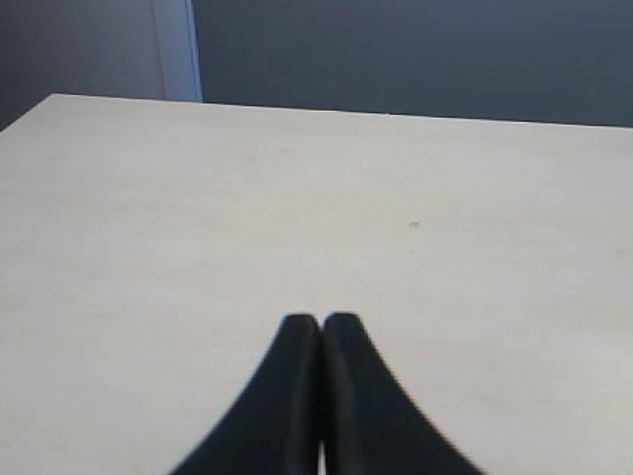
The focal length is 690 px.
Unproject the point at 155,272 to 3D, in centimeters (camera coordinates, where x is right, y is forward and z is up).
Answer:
(-11.4, 49.4, -2.5)

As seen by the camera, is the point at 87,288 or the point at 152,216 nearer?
the point at 87,288

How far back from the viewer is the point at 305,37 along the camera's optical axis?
1.002 metres

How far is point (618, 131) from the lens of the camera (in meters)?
0.687

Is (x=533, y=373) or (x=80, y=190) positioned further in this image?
(x=80, y=190)

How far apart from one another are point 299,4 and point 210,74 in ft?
0.604

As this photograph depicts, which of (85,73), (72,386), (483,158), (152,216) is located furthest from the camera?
(85,73)

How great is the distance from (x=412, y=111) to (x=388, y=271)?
1.959 ft

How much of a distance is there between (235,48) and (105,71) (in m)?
0.216

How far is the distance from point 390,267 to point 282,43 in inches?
24.03

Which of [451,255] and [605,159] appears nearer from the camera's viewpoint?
[451,255]

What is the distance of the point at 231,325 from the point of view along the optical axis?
17.53 inches

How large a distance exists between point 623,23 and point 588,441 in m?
0.734

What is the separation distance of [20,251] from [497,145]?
0.427 m

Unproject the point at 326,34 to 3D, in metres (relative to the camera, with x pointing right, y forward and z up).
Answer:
(0.014, 0.994, 0.294)

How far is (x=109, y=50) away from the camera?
41.68 inches

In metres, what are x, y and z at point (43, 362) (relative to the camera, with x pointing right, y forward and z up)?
(-0.161, 0.419, -0.073)

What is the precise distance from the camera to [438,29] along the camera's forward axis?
3.172 ft

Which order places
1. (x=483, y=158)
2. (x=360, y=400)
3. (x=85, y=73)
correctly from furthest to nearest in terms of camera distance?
(x=85, y=73) → (x=483, y=158) → (x=360, y=400)

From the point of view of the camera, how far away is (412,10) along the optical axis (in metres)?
0.957

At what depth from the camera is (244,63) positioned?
103.9cm

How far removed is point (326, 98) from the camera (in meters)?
1.054

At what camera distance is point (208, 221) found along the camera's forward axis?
551mm
